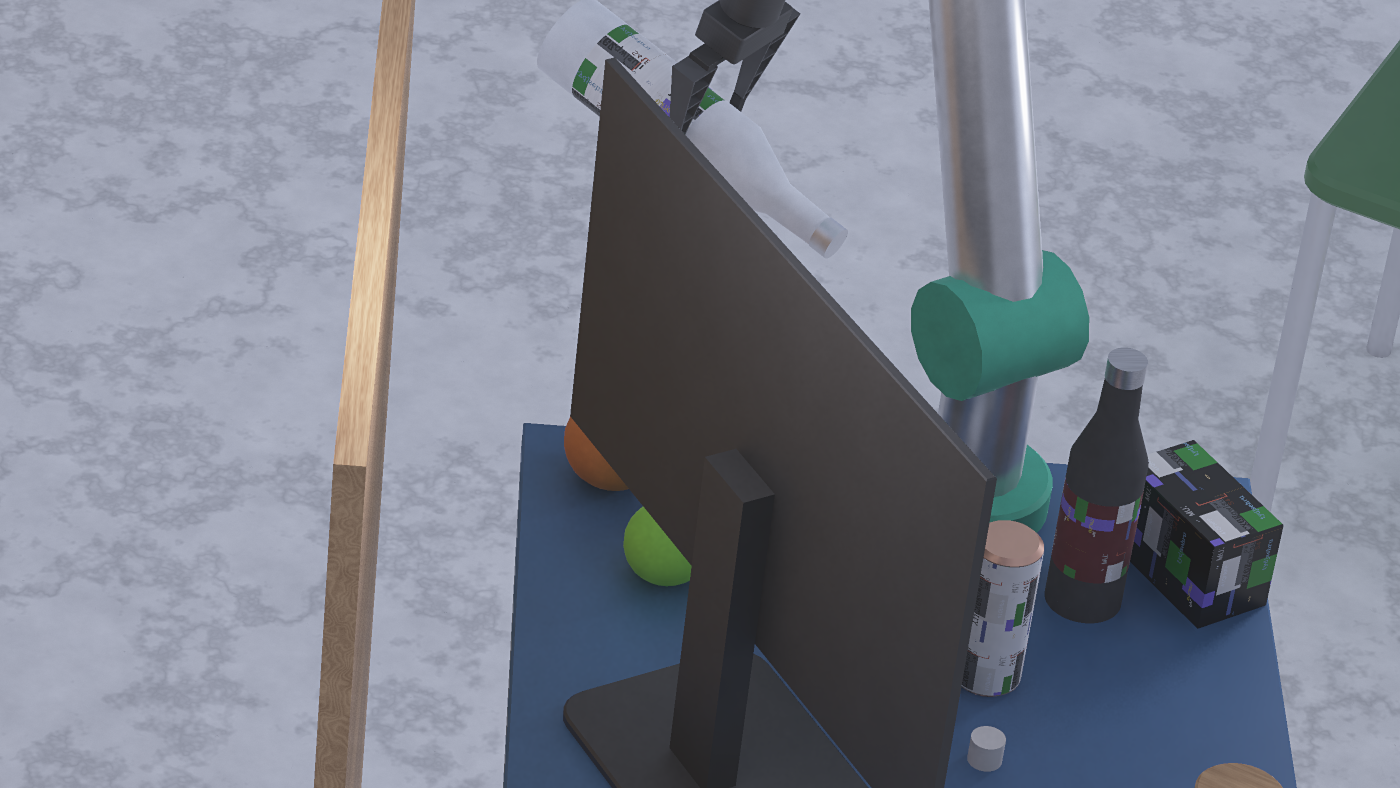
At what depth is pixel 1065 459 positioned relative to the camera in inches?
194.66

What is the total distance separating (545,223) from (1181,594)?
5.859 feet

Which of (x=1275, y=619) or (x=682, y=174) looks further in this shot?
(x=1275, y=619)

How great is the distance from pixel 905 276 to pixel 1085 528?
1.732m

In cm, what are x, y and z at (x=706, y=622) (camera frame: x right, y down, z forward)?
(0.5, 16.2, 324.6)

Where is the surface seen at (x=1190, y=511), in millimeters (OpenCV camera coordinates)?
(376, 90, 3516)

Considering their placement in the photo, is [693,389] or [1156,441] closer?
[693,389]

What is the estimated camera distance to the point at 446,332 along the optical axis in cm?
502.0

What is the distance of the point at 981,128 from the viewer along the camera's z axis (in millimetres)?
3431

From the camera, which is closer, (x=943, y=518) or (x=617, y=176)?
(x=943, y=518)

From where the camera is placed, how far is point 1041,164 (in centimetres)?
539.6

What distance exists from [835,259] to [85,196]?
84.8 cm

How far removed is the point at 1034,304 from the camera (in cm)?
348.6

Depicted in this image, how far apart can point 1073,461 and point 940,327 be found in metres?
0.148

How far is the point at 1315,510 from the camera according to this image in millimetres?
4915

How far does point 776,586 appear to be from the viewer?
10.484 feet

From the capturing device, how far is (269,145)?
5.275 m
